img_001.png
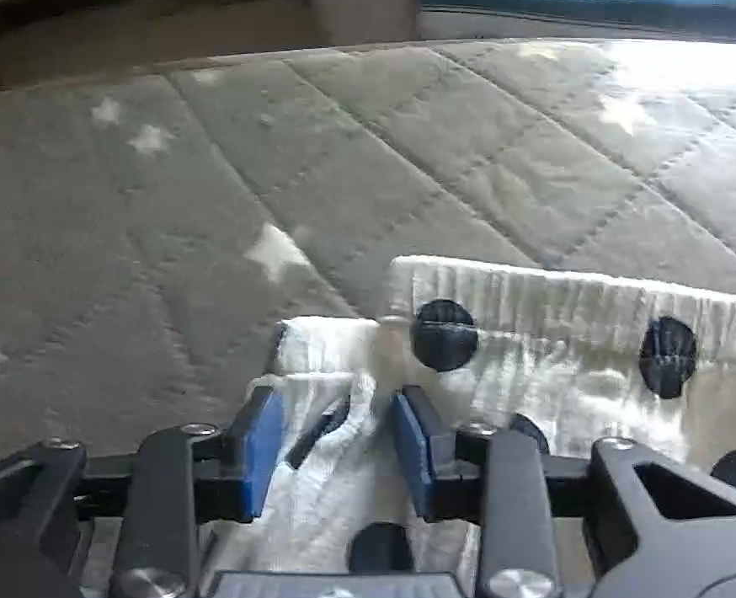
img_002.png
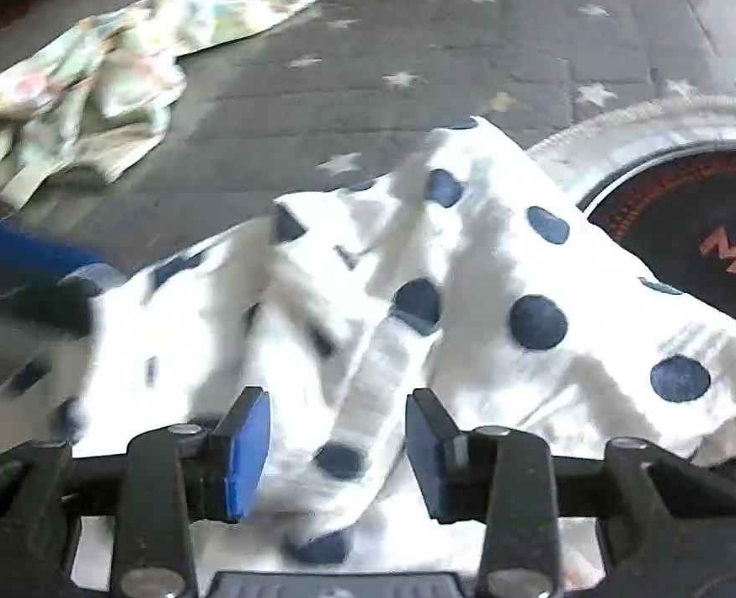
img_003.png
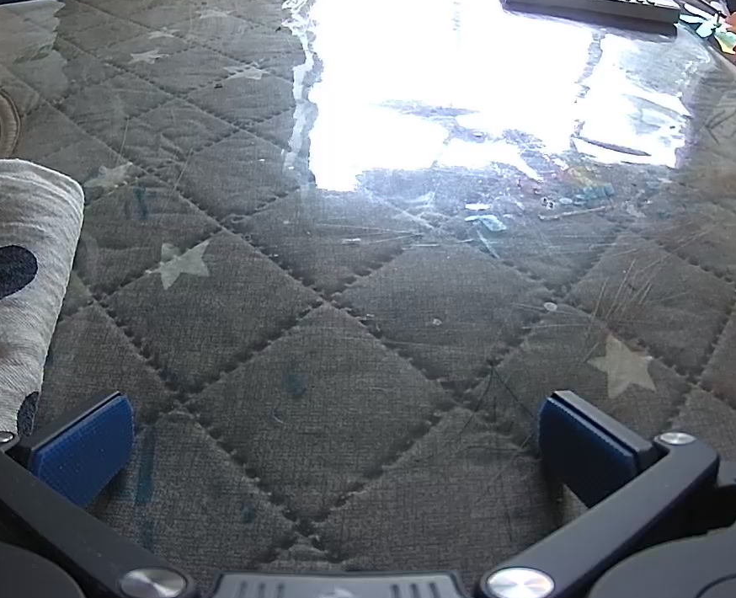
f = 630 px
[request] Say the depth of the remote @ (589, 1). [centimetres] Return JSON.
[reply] {"result_cm": 46.1}
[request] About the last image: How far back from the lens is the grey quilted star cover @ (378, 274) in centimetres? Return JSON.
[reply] {"result_cm": 21.5}
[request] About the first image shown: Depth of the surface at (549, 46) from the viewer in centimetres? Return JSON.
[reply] {"result_cm": 26.8}
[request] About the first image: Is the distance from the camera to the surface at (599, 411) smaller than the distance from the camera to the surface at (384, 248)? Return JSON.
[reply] {"result": true}
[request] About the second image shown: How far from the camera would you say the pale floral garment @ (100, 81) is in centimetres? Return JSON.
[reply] {"result_cm": 41.9}
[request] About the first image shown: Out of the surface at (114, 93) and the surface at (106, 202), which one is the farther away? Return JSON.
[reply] {"result": "surface at (114, 93)"}
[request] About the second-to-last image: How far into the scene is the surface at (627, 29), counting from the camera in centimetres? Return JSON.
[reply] {"result_cm": 43.6}
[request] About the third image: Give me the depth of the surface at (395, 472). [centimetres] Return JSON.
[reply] {"result_cm": 15.8}
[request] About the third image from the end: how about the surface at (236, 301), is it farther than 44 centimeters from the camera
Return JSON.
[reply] {"result": false}
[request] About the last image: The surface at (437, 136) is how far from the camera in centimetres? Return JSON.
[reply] {"result_cm": 29.1}
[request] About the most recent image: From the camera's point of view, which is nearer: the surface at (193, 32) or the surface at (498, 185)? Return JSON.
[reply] {"result": "surface at (498, 185)"}
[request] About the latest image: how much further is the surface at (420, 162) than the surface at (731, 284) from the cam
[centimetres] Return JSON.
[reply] {"result_cm": 5.7}
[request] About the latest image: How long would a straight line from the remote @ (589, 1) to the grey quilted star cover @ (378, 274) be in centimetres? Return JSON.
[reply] {"result_cm": 39.2}
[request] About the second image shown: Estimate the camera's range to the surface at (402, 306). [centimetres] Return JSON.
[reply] {"result_cm": 23.3}
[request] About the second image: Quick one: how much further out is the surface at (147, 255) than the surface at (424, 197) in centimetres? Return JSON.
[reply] {"result_cm": 8.3}
